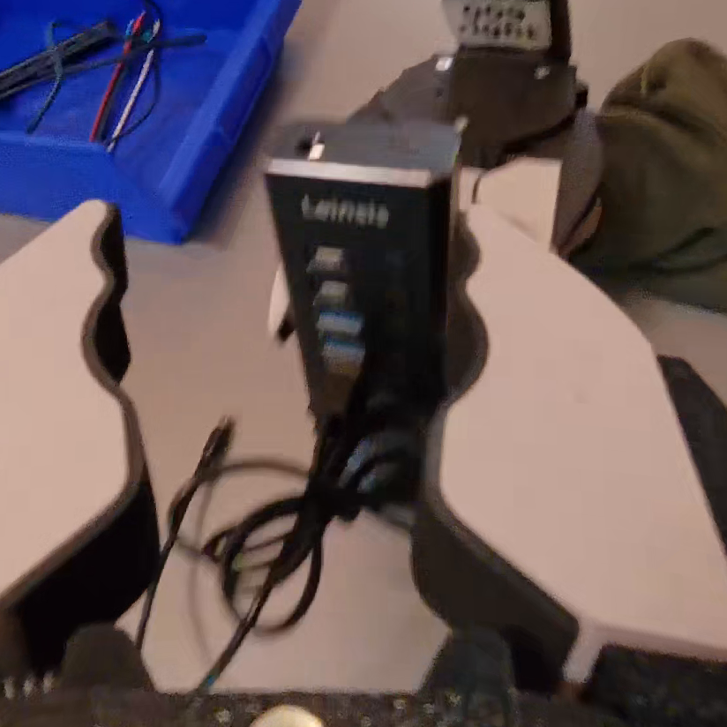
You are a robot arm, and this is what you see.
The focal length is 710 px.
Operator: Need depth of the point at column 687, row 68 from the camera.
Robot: About 30.5 cm
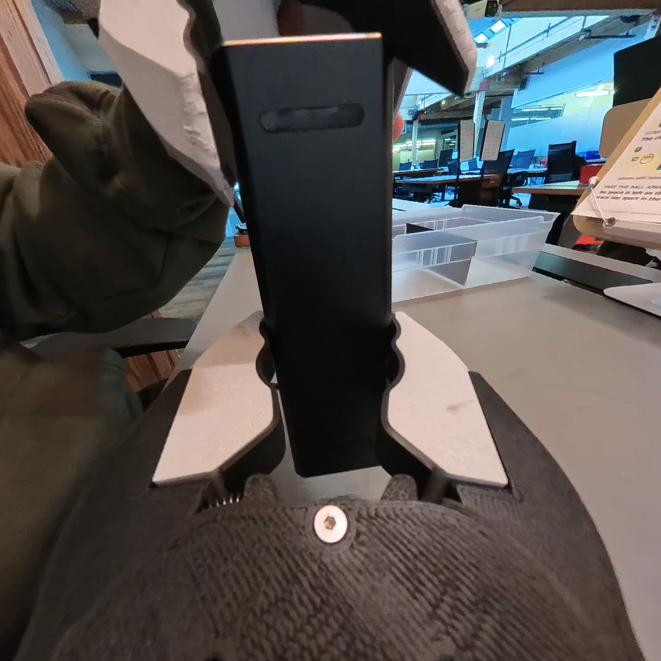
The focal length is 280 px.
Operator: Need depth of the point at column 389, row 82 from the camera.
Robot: About 7.8 cm
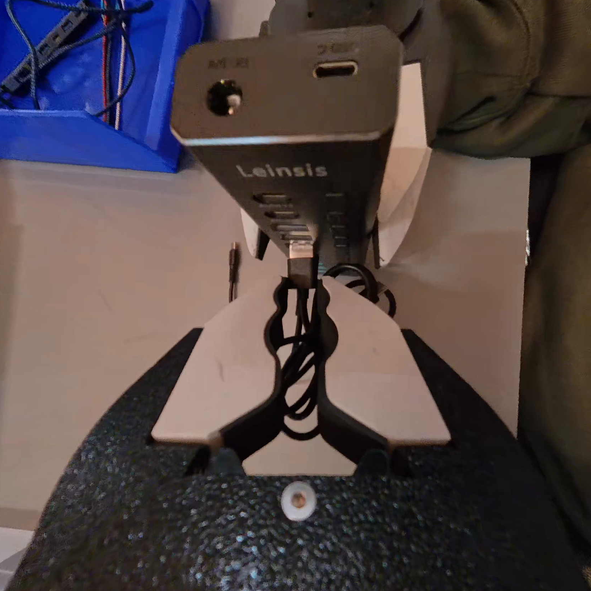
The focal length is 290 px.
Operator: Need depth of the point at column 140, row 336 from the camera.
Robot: About 29.2 cm
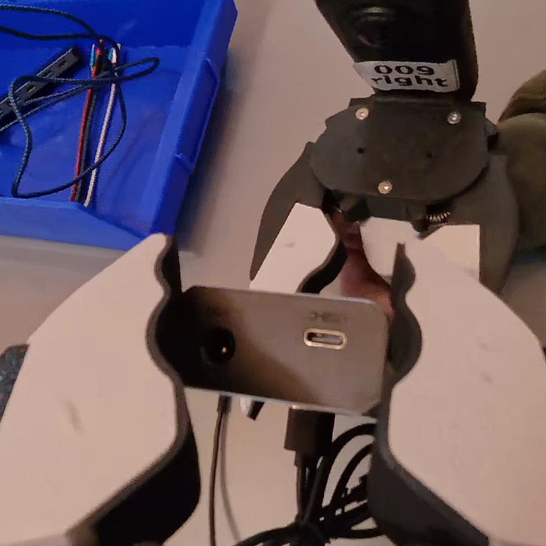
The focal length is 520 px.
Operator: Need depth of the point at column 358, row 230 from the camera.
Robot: About 24.9 cm
